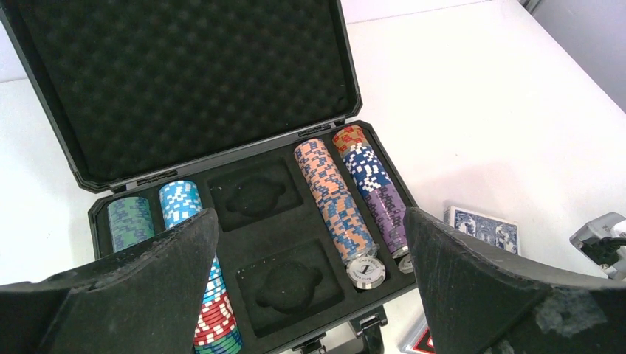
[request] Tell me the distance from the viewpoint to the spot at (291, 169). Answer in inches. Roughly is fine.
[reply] 15
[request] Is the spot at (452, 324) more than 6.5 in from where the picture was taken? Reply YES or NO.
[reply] NO.
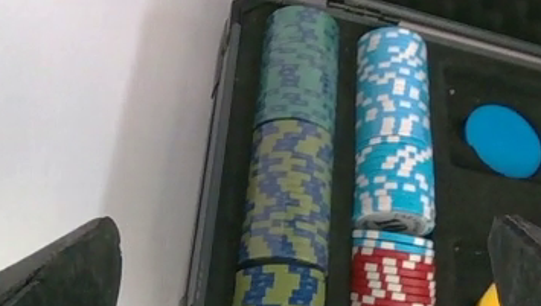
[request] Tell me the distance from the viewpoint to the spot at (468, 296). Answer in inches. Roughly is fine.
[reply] 12
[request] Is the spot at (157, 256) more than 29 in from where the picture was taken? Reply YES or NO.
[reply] NO.
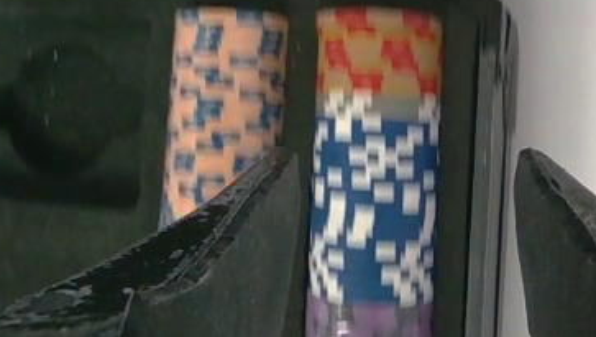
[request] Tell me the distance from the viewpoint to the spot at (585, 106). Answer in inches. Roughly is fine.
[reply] 9
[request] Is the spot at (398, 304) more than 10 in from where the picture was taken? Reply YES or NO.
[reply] NO.
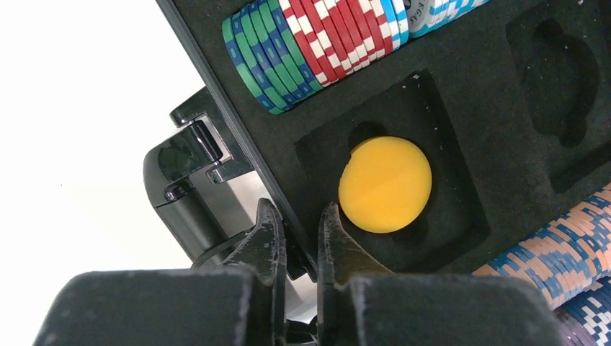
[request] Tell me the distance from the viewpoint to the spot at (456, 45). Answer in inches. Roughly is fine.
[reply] 5
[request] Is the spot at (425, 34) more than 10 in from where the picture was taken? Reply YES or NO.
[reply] NO.
